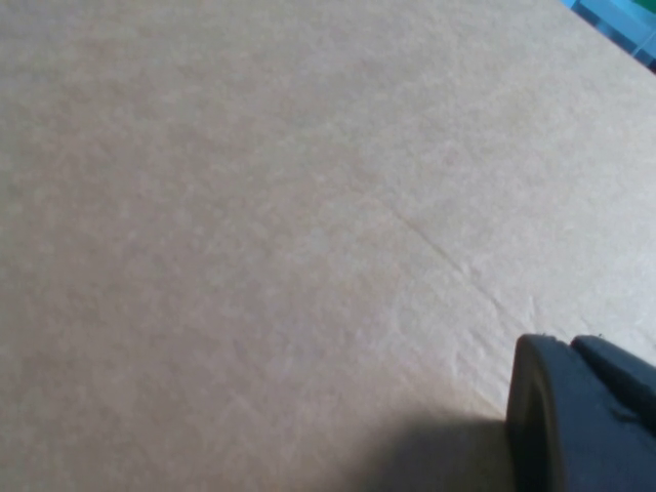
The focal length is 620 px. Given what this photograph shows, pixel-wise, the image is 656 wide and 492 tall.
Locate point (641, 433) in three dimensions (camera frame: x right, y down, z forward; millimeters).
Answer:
(42, 24, 83)

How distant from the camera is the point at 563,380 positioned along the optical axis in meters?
0.096

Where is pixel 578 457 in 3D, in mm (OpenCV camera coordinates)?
(31, 25, 76)

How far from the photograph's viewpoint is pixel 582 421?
8.5cm

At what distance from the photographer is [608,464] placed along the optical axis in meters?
0.075

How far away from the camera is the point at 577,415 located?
0.284 feet

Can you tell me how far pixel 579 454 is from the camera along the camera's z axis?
0.252 feet

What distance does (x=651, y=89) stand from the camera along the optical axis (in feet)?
0.736

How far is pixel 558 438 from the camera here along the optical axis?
0.265 ft

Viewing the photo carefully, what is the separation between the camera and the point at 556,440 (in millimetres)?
81

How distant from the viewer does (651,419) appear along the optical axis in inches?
3.41
